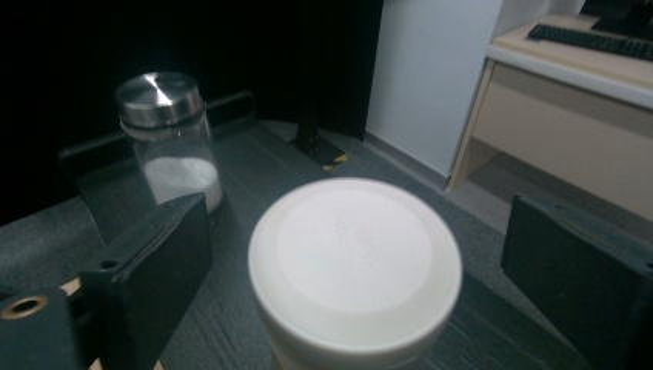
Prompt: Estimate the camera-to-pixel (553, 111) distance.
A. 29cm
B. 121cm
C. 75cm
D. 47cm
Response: B

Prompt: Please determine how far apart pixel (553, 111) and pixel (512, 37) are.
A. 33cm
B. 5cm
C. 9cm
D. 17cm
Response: A

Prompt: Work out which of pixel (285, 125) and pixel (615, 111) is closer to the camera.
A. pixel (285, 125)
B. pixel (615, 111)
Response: B

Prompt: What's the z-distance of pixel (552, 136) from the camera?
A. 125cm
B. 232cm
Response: A

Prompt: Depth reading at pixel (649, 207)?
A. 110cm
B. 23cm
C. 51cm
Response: A

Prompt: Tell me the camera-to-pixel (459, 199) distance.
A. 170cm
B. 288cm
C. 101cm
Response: A

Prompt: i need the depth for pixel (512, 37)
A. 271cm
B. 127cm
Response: B

